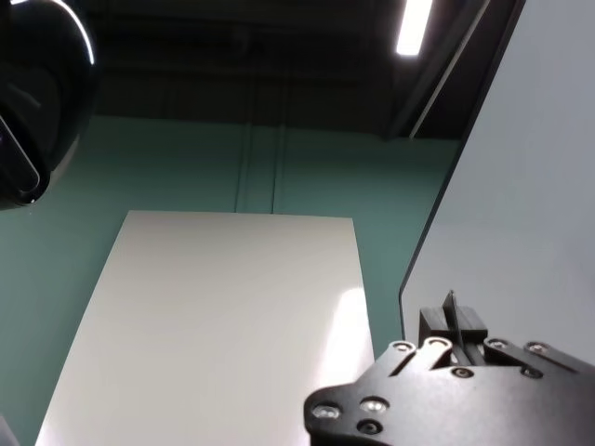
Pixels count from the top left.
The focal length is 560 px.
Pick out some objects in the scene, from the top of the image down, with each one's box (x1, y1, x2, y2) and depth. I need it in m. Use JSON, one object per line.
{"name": "glossy black device", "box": [0, 0, 98, 208], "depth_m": 0.427}
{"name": "ceiling light", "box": [396, 0, 432, 56], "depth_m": 1.778}
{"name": "gray panel", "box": [403, 0, 595, 362], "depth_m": 0.558}

